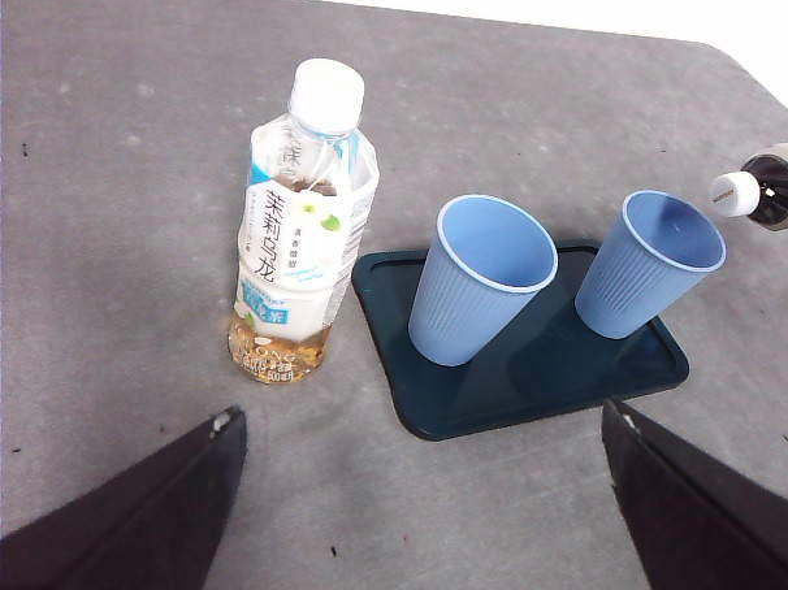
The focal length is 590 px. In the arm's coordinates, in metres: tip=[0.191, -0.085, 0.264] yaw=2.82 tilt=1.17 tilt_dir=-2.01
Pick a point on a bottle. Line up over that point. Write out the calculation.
Bottle: pixel (314, 179)
Going straight down, the gripper lands: below the picture
Error right in the picture ≈ -0.037 m
Error up in the picture ≈ 0.155 m
Picture right, in the arm's axes = (cos(yaw), sin(yaw)) = (cos(2.82), sin(2.82)) = (-0.949, 0.316)
Picture up, in the arm's axes = (-sin(yaw), cos(yaw)) = (-0.316, -0.949)
Move = error right × picture right + error up × picture up = -0.037 × (-0.949, 0.316) + 0.155 × (-0.316, -0.949) = (-0.014, -0.159) m
New position = tip + move = (0.191, -0.085) + (-0.014, -0.159) = (0.177, -0.244) m
Distance to move = √((-0.014)² + (-0.159)²) = 0.160 m
Lined up to begin with (within 0.02 m)? 0.160 ≥ 0.02, so no
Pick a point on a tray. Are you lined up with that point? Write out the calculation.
Tray: pixel (548, 368)
Going straight down, the gripper lands: below the picture
Error right in the picture ≈ 0.159 m
Error up in the picture ≈ 0.210 m
Picture right, in the arm's axes = (cos(yaw), sin(yaw)) = (cos(2.82), sin(2.82)) = (-0.949, 0.316)
Picture up, in the arm's axes = (-sin(yaw), cos(yaw)) = (-0.316, -0.949)
Move = error right × picture right + error up × picture up = 0.159 × (-0.949, 0.316) + 0.210 × (-0.316, -0.949) = (-0.217, -0.149) m
New position = tip + move = (0.191, -0.085) + (-0.217, -0.149) = (-0.026, -0.234) m
Distance to move = √((-0.217)² + (-0.149)²) = 0.263 m
Lined up (within 0.02 m)? 0.263 ≥ 0.02, so no
